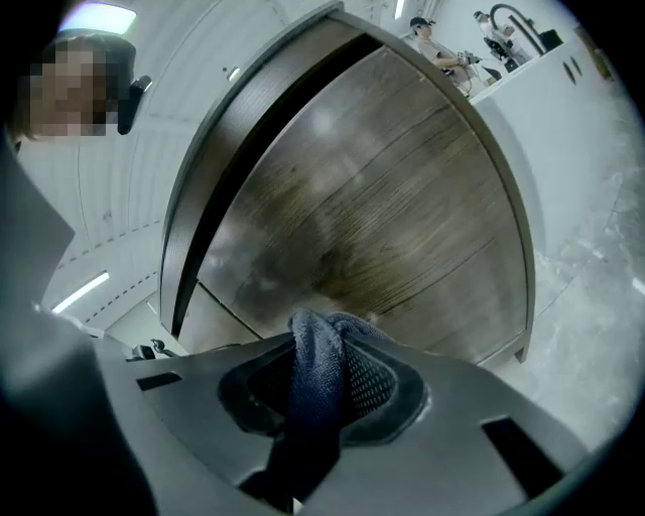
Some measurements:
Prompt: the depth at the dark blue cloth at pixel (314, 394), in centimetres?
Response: 7.2

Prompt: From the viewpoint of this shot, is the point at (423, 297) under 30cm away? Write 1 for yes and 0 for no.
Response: 1

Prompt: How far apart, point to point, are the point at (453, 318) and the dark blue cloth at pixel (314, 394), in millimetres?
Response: 179

